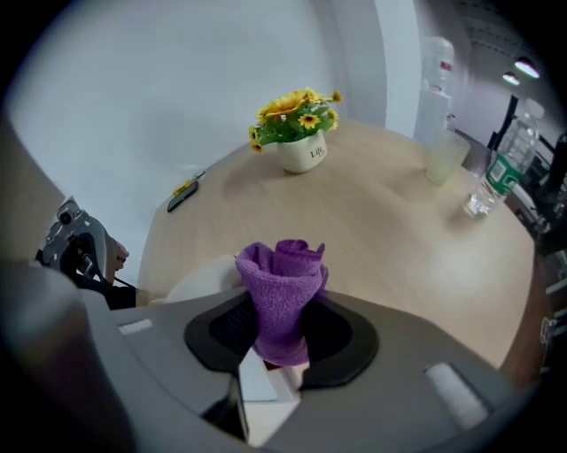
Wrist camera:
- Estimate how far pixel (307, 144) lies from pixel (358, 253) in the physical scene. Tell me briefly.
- Somewhere around 24.4 cm.
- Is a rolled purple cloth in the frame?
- Yes
